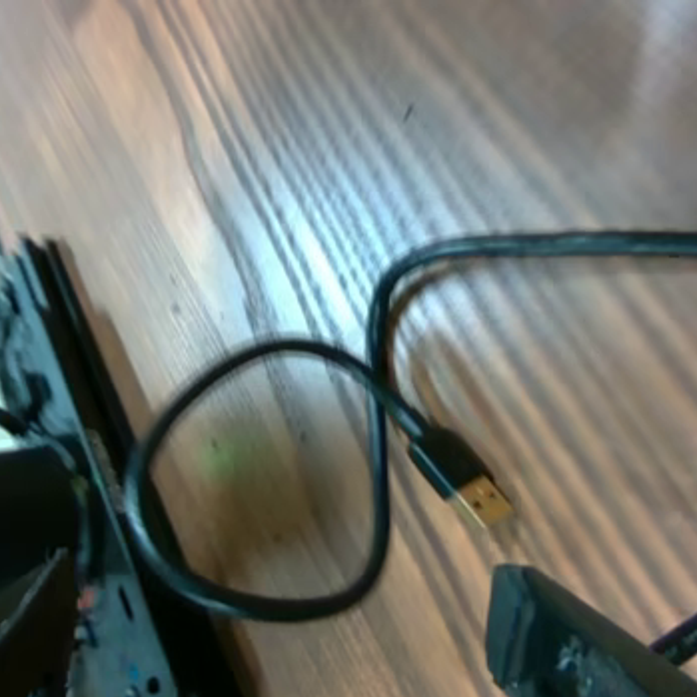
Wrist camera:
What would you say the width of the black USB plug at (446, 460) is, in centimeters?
Roughly 1.4 cm.
